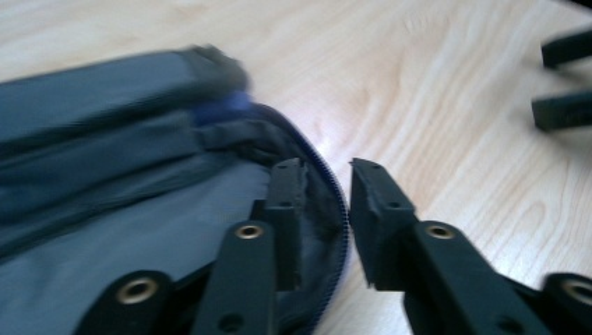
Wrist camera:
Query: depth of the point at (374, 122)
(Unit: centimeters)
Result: approximately 20.2 centimeters
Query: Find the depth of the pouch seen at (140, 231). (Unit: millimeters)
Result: approximately 149 millimeters
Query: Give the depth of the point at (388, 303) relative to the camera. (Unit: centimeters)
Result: approximately 13.9 centimeters
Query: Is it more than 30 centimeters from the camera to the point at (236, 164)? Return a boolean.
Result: false
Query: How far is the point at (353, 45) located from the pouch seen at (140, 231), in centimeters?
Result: approximately 20.7 centimeters
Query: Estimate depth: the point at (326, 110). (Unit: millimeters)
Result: approximately 204 millimeters
